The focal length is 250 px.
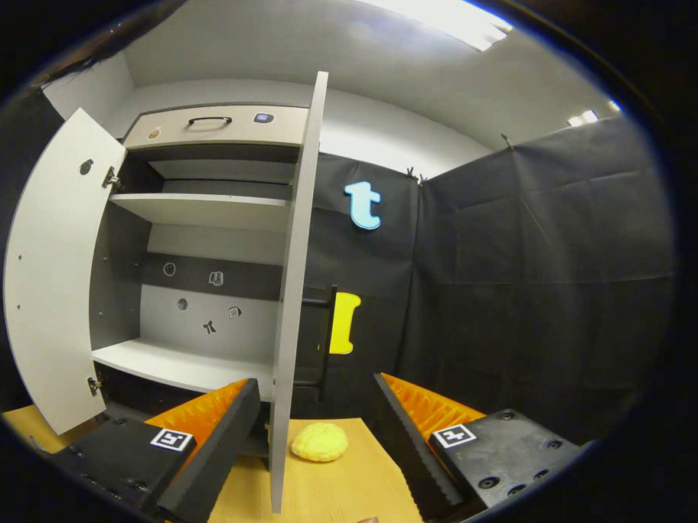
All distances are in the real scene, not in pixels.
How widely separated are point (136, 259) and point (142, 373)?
42.5cm

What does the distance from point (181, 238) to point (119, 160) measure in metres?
0.380

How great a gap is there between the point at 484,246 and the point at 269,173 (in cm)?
84.2

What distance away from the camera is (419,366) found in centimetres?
100.9

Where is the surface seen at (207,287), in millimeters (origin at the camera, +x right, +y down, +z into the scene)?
(-446, 91, 683)

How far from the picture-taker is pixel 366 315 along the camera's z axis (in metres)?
1.125

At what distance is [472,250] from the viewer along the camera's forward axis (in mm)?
934

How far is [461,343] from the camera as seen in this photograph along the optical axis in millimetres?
862

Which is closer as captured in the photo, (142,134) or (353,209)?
(142,134)

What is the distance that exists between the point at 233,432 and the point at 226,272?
716 millimetres

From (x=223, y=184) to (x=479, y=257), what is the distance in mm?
1001

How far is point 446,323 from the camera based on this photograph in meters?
0.961

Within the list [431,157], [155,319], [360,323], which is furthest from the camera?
[431,157]

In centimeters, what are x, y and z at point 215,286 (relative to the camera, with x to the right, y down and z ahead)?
(-42.1, 8.9, 69.1)

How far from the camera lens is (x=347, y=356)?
1.063 metres

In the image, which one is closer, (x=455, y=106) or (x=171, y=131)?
(x=171, y=131)

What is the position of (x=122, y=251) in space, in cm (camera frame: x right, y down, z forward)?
(-61.3, -4.1, 45.7)

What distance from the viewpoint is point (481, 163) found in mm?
938

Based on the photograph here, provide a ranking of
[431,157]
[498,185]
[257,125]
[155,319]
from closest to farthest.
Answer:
1. [257,125]
2. [155,319]
3. [498,185]
4. [431,157]

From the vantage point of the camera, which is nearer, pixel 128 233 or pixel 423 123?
pixel 128 233

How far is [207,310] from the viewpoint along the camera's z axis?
2.205 feet

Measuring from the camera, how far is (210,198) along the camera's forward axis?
444mm

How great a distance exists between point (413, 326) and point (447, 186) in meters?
0.807
